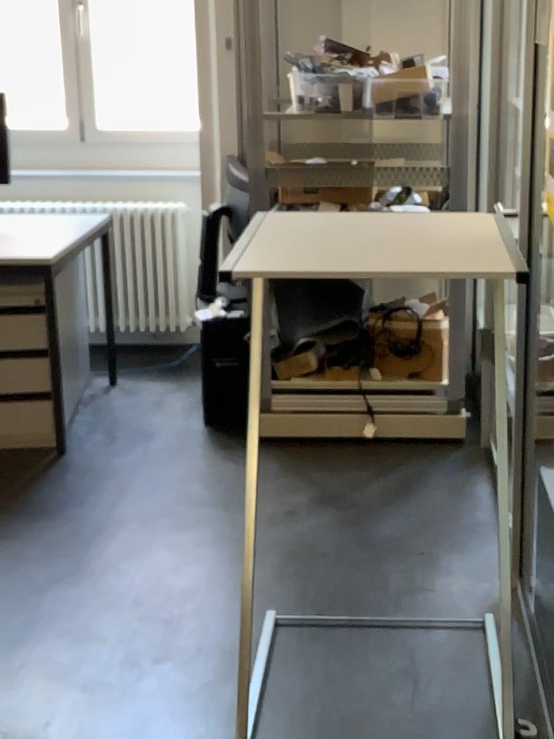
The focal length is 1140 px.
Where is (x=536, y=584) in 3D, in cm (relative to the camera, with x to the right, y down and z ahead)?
(70, 58, 310)

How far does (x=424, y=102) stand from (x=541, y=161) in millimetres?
1361

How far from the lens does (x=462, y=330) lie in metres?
4.13

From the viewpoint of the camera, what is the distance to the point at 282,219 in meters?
2.49

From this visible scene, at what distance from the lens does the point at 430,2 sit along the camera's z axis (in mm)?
4313

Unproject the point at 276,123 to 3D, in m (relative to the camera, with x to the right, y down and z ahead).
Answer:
(0.00, -0.90, 4.11)

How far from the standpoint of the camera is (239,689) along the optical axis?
2.77 m

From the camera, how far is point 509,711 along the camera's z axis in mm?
2609

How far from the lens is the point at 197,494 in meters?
3.85

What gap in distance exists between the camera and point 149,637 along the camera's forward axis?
3.01m

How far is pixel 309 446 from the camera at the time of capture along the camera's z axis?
13.9 feet

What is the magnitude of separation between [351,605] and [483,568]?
0.42 metres

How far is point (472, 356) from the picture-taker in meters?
4.15

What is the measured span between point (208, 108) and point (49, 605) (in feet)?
7.50

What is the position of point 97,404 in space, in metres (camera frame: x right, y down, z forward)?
(-0.72, 0.14, 4.69)
